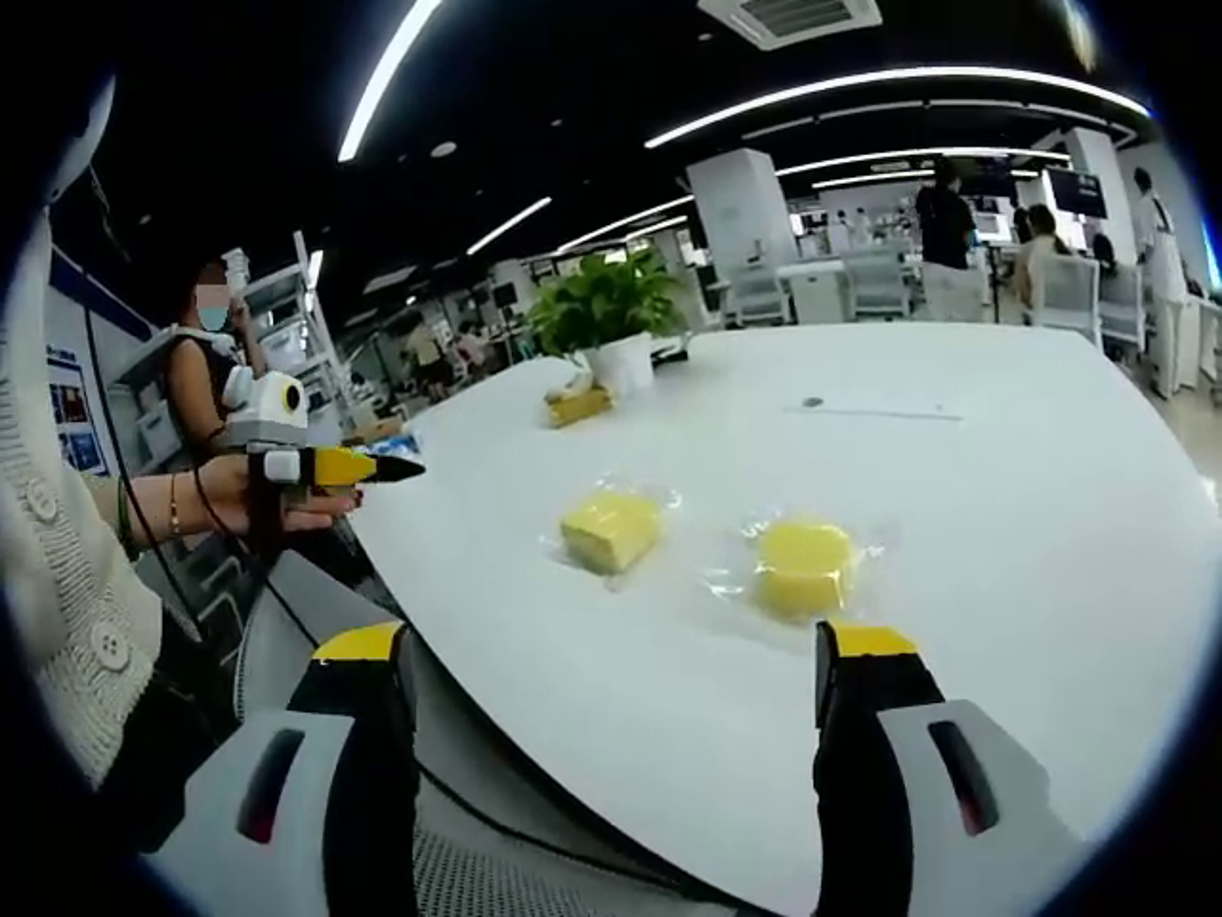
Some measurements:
Not the length, the width: how wide is the yellow silicone block at column 608, row 533? (in inches) Number only.

3.7

which of the plant and the yellow silicone block at column 608, row 533 does the camera see from farther away

plant

Tell me how far it is between the plant at column 613, row 300 and the yellow silicone block at column 608, row 533. (in inches) Number only.

22.9

